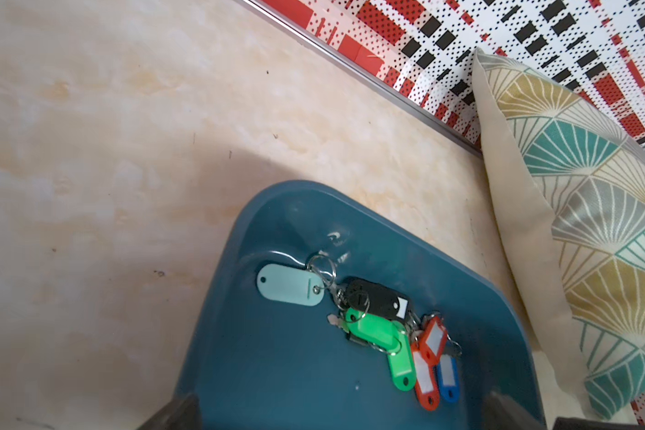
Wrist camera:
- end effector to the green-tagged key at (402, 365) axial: 11.1 cm
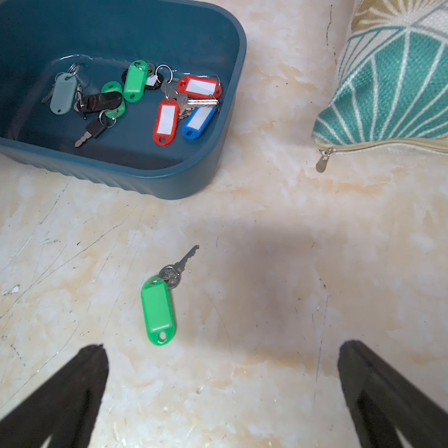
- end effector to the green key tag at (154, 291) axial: 9.6 cm
